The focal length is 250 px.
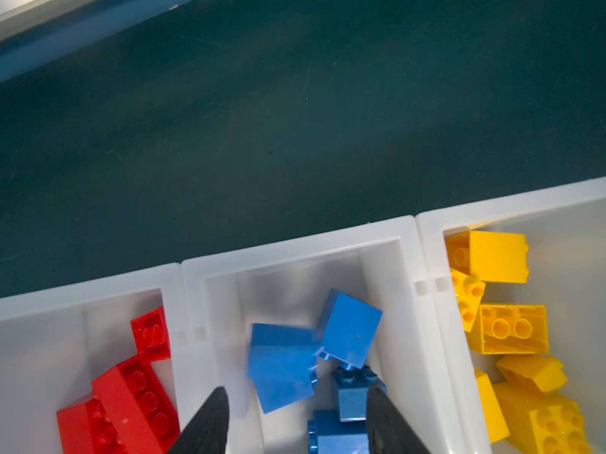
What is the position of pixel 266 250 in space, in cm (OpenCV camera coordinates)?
(-1.9, 1.2, 13.0)

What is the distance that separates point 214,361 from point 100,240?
0.156m

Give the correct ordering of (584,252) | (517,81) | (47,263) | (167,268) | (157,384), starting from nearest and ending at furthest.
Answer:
1. (167,268)
2. (584,252)
3. (157,384)
4. (47,263)
5. (517,81)

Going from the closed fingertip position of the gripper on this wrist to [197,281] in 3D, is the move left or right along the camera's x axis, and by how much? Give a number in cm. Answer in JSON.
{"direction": "left", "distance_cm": 5.1}

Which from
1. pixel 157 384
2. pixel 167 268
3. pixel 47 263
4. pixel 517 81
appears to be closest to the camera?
pixel 167 268

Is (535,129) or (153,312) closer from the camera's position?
(153,312)

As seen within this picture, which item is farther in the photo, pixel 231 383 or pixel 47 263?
pixel 47 263

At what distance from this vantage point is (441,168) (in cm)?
21.4

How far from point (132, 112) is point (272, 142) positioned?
12.4cm

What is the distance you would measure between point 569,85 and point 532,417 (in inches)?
9.77

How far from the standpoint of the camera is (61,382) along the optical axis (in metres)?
0.154

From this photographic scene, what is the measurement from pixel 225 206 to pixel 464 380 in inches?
7.36

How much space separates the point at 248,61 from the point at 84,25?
0.454ft

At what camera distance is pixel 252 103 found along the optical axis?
0.723 ft

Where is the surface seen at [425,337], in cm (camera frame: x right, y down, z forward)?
(5.9, 5.0, 12.3)

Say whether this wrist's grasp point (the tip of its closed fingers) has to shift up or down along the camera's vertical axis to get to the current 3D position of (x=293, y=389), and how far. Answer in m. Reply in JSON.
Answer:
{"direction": "down", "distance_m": 0.050}

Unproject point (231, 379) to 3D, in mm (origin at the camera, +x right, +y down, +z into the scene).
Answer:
(-41, 82, 142)

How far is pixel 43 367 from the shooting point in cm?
14.6

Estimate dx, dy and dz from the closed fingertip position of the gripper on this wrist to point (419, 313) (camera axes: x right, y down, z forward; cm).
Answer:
(5.9, -1.4, 3.1)

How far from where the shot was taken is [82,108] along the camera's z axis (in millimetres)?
219

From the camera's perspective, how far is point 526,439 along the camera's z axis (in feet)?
0.526

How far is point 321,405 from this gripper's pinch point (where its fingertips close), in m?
0.119

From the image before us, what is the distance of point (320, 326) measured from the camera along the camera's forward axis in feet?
0.586

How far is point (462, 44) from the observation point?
229 millimetres

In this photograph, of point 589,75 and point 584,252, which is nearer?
point 584,252

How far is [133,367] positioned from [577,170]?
1.227 feet

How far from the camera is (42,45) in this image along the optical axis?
0.698ft
